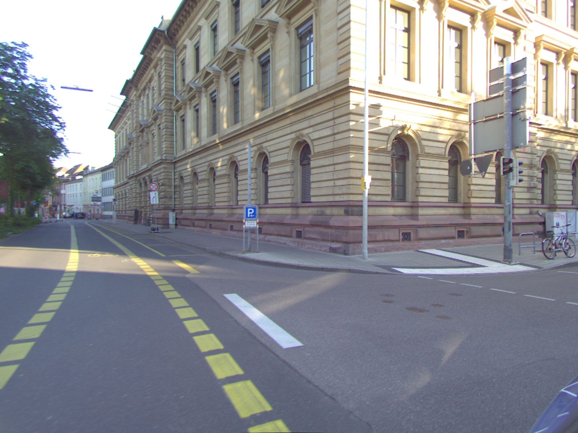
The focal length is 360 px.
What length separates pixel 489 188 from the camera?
15.9 m

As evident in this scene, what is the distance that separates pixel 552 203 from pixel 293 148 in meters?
14.5

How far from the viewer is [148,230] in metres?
29.5

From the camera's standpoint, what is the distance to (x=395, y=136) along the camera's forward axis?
44.1 feet

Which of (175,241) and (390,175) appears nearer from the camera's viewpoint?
(390,175)

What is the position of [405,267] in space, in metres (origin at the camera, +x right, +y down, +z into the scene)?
(3.34, 1.39, 10.31)

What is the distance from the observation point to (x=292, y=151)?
1555 centimetres

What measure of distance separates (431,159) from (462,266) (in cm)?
520

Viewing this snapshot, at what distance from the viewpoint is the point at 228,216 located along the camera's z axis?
67.9 ft

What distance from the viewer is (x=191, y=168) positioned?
26.8 meters

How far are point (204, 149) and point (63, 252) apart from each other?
41.6 ft

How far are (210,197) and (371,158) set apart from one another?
46.6 ft

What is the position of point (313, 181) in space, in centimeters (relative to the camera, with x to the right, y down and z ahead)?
(96, -135, 1427)

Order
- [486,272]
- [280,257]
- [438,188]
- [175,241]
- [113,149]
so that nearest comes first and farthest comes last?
[486,272]
[280,257]
[438,188]
[175,241]
[113,149]

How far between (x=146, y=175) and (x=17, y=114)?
20.5 m

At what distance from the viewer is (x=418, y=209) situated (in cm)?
1397

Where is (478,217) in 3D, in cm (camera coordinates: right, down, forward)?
(796, 2, 1520)

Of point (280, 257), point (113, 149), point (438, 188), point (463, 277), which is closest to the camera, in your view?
point (463, 277)

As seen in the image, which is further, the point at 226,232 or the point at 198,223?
the point at 198,223

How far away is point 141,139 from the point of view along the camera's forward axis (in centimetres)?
3885

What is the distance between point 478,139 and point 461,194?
365 centimetres

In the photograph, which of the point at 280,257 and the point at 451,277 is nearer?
the point at 451,277

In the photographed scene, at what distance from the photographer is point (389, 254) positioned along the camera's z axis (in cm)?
1203
